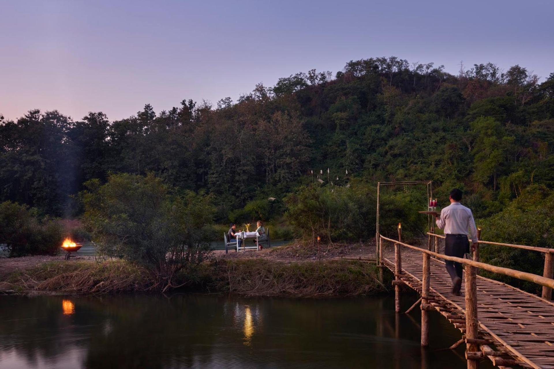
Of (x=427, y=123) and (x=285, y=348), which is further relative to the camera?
(x=427, y=123)

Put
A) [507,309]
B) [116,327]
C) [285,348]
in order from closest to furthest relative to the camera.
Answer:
[507,309]
[285,348]
[116,327]

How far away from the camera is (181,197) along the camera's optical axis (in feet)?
55.4

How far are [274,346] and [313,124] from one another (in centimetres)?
3605

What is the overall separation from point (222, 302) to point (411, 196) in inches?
326

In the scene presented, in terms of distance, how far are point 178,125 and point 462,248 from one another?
41404mm

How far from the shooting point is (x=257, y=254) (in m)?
16.3

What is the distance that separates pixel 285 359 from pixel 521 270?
6.12 metres

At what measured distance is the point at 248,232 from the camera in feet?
59.1

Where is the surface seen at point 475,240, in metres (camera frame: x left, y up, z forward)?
(-2.98, -0.84, 7.21)

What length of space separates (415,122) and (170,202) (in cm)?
2963

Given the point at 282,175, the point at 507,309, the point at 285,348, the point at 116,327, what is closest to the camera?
the point at 507,309

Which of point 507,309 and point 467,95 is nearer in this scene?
point 507,309

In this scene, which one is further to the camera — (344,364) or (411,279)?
(411,279)

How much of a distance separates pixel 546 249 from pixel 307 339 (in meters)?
4.98

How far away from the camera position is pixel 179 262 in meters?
14.4

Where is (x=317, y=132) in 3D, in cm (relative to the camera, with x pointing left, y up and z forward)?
(-367, 472, 4375)

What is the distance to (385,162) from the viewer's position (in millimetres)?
37281

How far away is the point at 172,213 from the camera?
562 inches

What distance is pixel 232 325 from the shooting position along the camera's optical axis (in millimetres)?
11156

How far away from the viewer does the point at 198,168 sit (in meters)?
39.4

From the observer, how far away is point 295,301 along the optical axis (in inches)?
526

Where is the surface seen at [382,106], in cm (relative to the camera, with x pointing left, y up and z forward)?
(-968, 715, 4419)
